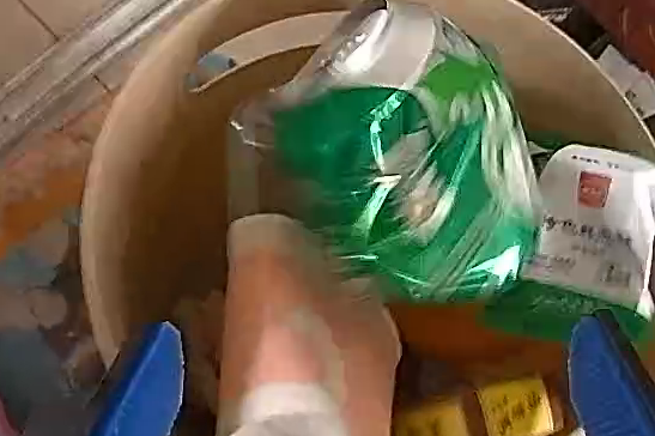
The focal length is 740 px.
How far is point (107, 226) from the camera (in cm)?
20.5
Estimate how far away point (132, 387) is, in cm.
9.5
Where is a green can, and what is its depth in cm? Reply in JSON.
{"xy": [400, 134], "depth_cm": 21.7}
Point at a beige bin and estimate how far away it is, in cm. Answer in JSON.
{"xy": [153, 188], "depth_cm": 23.0}
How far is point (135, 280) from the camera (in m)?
0.22
